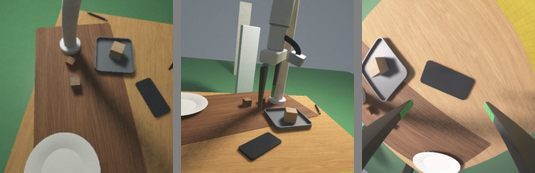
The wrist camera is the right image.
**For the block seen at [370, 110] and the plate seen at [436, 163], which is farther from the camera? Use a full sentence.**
Depth comparison of the block seen at [370, 110] and the plate seen at [436, 163]: the farther is the plate.

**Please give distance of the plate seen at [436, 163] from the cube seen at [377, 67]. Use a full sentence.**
Between the plate seen at [436, 163] and the cube seen at [377, 67], the distance is 470 mm.

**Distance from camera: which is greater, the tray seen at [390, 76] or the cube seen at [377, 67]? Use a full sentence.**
From the camera's viewpoint, the farther of the tray seen at [390, 76] and the cube seen at [377, 67] is the tray.

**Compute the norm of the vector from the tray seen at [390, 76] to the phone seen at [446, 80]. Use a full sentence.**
The estimated distance from the phone seen at [446, 80] to the tray seen at [390, 76] is 191 mm.

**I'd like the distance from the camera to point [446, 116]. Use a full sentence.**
By my estimate, point [446, 116] is 337 mm from the camera.

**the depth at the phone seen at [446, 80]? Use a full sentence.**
The phone seen at [446, 80] lies at roughly 301 mm from the camera.

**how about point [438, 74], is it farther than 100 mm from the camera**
Yes

